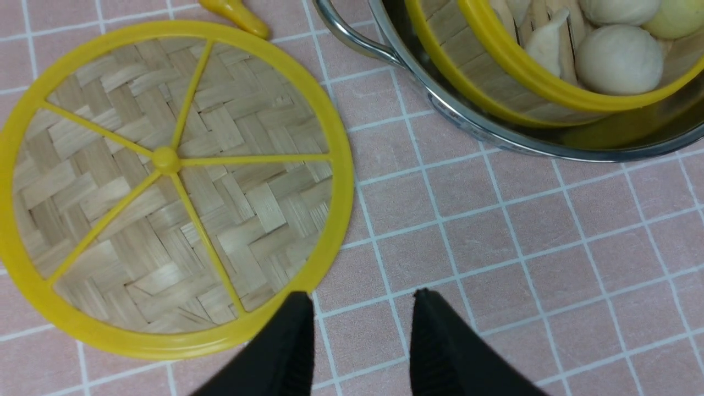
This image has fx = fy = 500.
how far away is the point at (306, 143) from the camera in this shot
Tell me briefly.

Approximately 32.9 cm.

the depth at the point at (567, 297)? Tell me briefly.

The depth is 33.3 cm.

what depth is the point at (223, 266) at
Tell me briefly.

The camera is 30.5 cm from the point at (223, 266).

